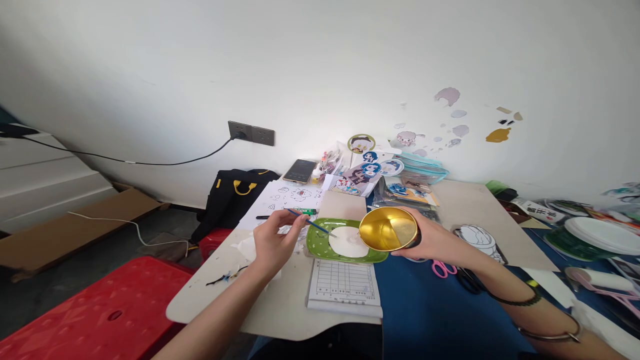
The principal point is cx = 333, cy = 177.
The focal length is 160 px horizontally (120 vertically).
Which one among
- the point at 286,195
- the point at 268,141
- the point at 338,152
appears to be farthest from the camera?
the point at 268,141

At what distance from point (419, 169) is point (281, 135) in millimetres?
592

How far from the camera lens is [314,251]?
0.992 ft

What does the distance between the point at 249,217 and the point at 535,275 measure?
28.56 inches

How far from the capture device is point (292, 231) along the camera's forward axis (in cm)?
24.3

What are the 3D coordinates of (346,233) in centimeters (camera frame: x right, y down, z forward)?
(2.9, 16.9, 35.9)

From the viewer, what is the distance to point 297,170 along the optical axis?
54.5 centimetres

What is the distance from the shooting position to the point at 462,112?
49.9 cm

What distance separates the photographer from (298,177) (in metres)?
0.517

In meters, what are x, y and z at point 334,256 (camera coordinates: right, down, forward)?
(0.001, 0.204, 0.309)

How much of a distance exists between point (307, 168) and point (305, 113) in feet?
1.233

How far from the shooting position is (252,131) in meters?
0.612

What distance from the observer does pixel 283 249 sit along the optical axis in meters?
0.234

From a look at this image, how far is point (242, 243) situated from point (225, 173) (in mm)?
544

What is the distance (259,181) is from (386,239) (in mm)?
611

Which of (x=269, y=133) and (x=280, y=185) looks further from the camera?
(x=269, y=133)

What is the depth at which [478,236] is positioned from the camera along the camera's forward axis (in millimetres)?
430

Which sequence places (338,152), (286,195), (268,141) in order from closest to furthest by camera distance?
(286,195)
(338,152)
(268,141)

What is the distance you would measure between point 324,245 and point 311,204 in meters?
0.166

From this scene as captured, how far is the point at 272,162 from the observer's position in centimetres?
76.5

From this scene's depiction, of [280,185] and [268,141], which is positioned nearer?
[280,185]

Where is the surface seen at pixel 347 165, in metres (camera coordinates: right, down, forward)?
(0.041, -0.048, 0.472)
